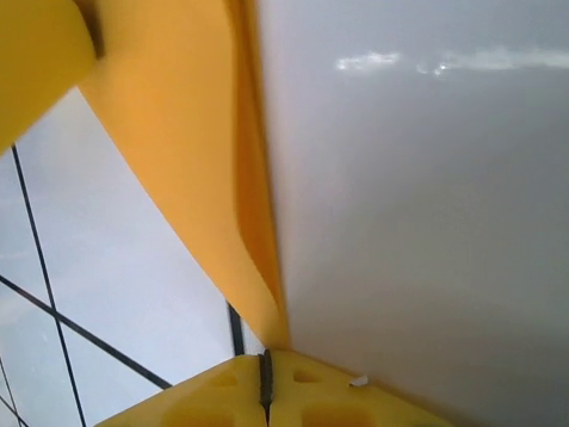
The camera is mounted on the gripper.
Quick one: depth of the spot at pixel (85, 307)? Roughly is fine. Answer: around 0.15m
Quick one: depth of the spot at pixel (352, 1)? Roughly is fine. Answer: around 0.06m
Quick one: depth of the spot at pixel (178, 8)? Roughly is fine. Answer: around 0.08m
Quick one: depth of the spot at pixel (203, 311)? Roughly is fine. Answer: around 0.11m
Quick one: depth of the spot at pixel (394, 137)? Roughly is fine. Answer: around 0.06m
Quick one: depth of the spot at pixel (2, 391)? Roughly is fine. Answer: around 0.27m
